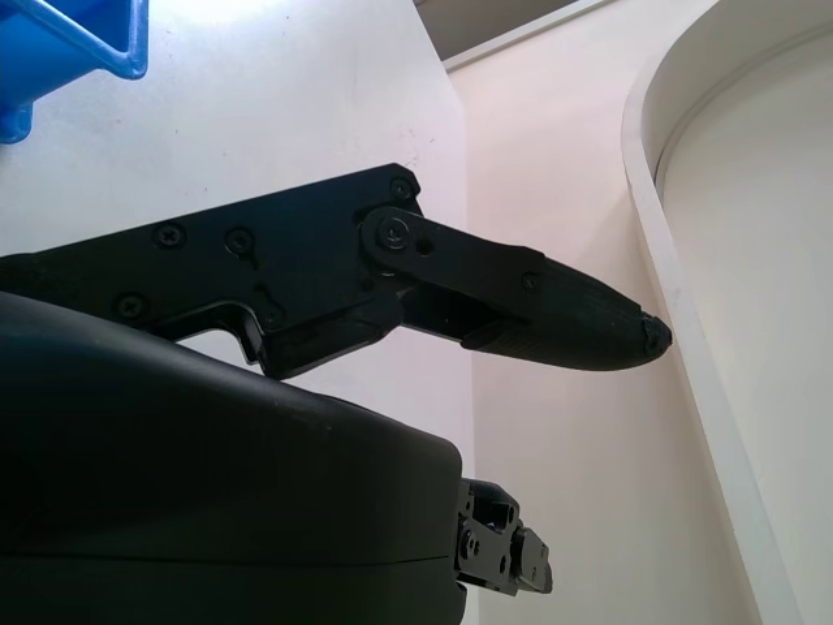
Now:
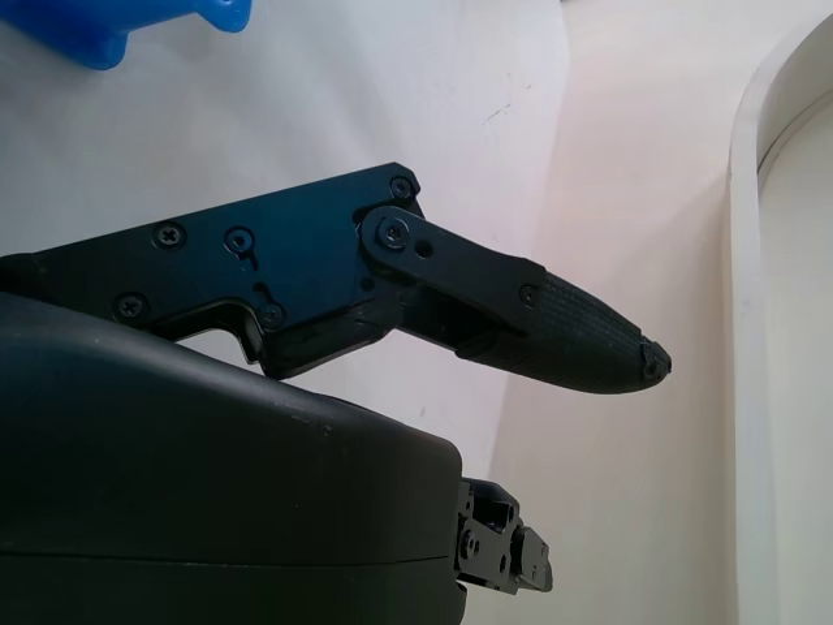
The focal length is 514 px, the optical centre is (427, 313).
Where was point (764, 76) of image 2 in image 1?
[635, 100]
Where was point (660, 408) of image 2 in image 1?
[624, 412]
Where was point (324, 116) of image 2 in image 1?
[242, 177]
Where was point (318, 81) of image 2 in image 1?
[230, 146]
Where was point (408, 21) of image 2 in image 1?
[308, 90]
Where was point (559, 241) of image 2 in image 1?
hidden
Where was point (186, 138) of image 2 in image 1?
[105, 205]
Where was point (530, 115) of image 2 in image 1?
[440, 165]
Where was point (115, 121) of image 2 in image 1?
[28, 193]
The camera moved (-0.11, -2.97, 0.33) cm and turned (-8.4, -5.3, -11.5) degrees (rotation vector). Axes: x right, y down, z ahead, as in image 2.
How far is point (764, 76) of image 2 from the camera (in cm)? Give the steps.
In image 1: (635, 100)
Lens distortion: small
Corrected for the turn = (635, 100) rotated by (8.4, 5.3, 11.5) degrees = (762, 51)
Parallax in y = 51 - 76 = -25 px
Pixels from centre = 51 - 313 = -262 px
Depth = (focal length * move down - pixels from centre * move ahead) / parallax = (514 * (-2.97) - (-262) * 0.33) / (-25) = (-1526.58 - (-86.46)) / (-25) = -1440.12 / (-25) = 57.6 cm
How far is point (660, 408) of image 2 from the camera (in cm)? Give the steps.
In image 1: (624, 412)
Lens distortion: small
Corrected for the turn = (624, 412) rotated by (8.4, 5.3, 11.5) degrees = (658, 381)
Parallax in y = 381 - 408 = -27 px
Pixels from centre = 381 - 313 = 68 px
Depth = (focal length * move down - pixels from centre * move ahead) / parallax = (514 * (-2.97) - 68 * 0.33) / (-27) = (-1526.58 - 22.44) / (-27) = -1549.02 / (-27) = 57.4 cm
